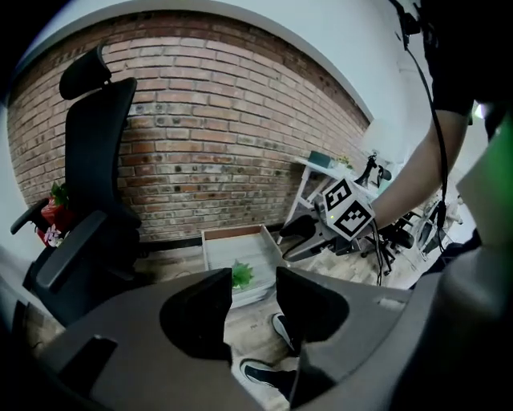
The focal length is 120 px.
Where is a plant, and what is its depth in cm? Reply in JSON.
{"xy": [242, 274], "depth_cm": 37.8}
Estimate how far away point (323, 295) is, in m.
0.050
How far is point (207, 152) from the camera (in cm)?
58.7
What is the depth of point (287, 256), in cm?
23.8
